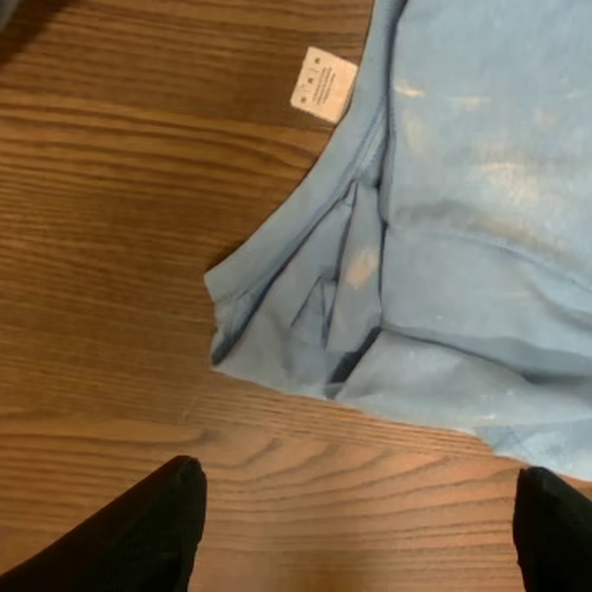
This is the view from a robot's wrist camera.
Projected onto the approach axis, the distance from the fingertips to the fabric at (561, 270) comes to 6.8 in.
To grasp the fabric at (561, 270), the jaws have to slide right.
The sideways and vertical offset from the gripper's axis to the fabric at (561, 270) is 3.8 in right and 1.2 in down.
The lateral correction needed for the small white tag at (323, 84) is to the left.
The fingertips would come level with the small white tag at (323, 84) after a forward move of 7.2 in.
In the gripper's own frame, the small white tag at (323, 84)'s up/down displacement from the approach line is 2.1 in up.
